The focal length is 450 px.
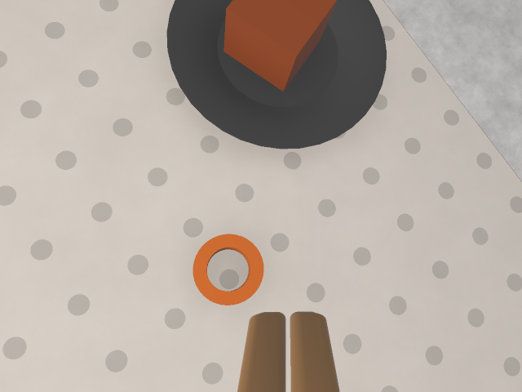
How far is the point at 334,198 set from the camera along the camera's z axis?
37.2 centimetres

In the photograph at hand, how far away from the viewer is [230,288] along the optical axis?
34.9 cm

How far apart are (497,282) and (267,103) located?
9.81 inches

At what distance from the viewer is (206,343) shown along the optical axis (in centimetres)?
33.9

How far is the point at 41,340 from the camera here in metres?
0.33

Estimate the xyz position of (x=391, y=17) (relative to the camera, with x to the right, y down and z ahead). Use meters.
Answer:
(0.122, -0.167, 0.413)

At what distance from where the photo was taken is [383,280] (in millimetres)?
363

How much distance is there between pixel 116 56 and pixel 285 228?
0.20 metres

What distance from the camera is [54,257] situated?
34.0 centimetres

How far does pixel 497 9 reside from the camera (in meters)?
1.41

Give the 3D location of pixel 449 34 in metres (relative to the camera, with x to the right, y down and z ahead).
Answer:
(0.592, -0.505, 1.371)

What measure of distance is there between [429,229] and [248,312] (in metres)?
0.17

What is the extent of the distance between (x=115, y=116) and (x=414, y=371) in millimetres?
312

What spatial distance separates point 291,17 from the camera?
328 millimetres
